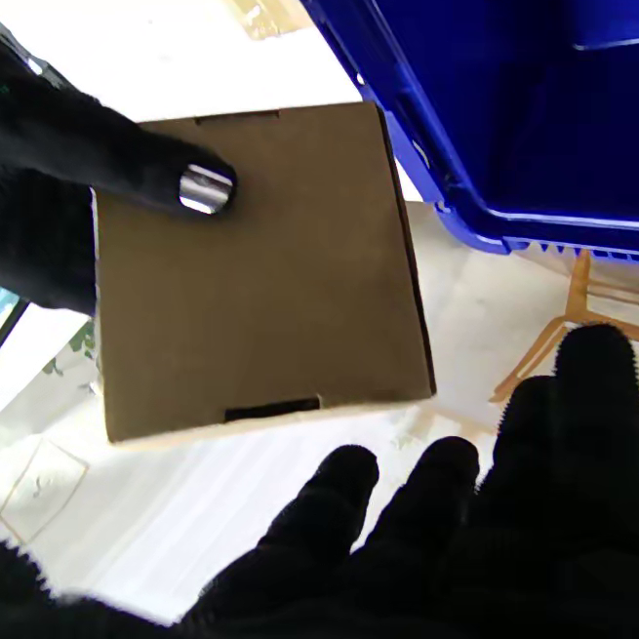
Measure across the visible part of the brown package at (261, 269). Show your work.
Actual size: about 9.9 cm
Opposite edges: (98, 286), (413, 254)
Size in the image = sqrt((413 - 98)^2 + (286 - 254)^2) = 317 px
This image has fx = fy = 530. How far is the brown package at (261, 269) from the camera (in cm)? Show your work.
Depth = focal length * actual size / size in the image = 530 * 9.9 / 317 = 16.6 cm
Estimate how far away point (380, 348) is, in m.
0.166
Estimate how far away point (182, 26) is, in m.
0.539
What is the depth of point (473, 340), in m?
0.699
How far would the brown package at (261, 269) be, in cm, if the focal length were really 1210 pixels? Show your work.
Depth = focal length * actual size / size in the image = 1210 * 9.9 / 317 = 37.8 cm
